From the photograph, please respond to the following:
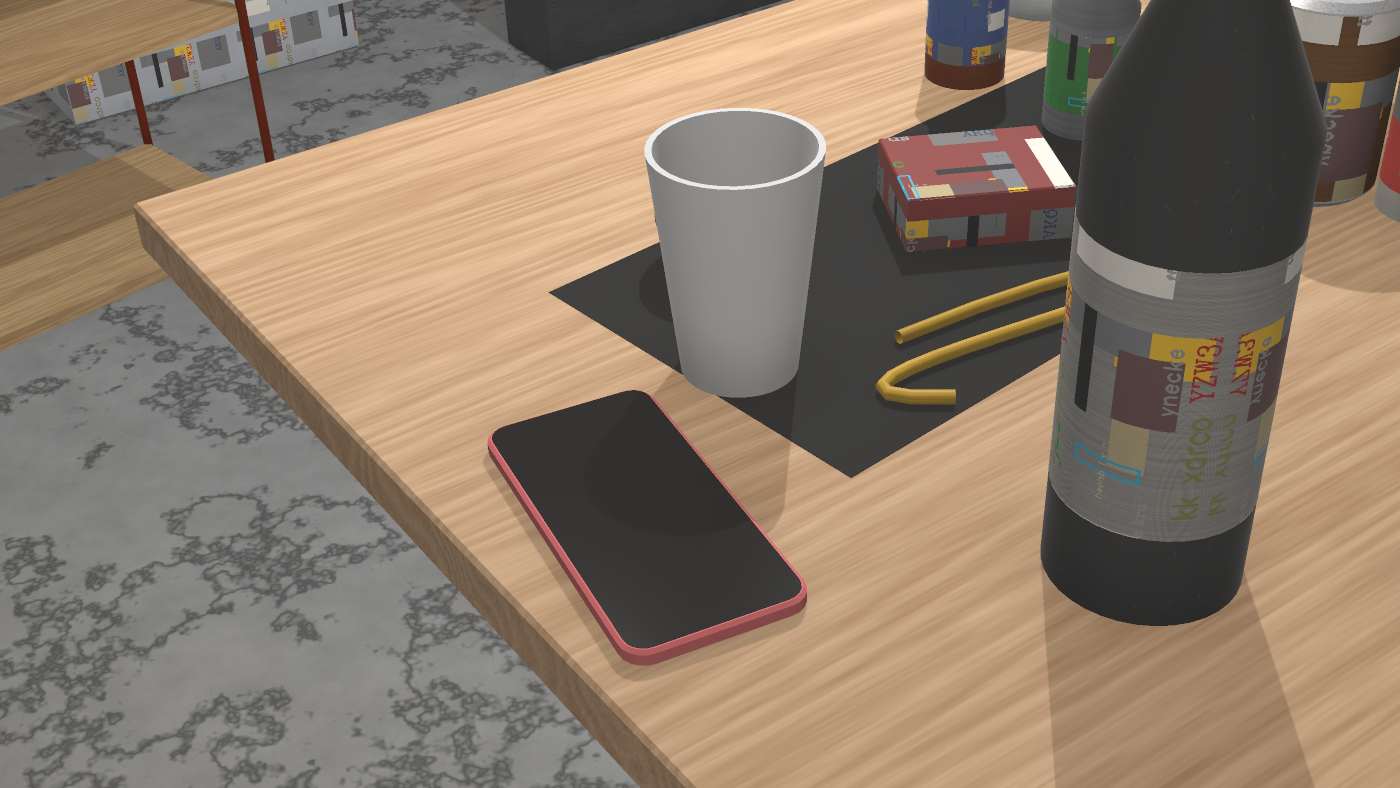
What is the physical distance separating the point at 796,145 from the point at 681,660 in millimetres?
241

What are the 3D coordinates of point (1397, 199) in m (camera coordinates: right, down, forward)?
(0.351, -0.098, 0.874)

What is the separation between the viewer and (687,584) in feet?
2.14

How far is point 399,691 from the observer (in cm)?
151.6

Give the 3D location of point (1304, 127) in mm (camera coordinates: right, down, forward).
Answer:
(187, -83, 538)

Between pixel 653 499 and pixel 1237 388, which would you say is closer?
pixel 1237 388

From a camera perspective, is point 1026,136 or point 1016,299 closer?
point 1016,299

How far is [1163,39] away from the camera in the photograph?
53.5 cm

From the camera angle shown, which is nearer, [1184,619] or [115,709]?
[1184,619]

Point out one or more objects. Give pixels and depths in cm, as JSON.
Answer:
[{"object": "box", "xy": [974, 188], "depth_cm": 85.8}]

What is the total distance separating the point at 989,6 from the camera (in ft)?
3.27

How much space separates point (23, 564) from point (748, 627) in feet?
4.06

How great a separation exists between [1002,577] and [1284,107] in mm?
214

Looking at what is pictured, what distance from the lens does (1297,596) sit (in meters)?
0.65

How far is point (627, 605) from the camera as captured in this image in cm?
64.4

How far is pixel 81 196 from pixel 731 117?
172.6 cm

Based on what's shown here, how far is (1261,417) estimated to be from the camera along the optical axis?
1.961 ft

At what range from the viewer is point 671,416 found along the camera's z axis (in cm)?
75.8
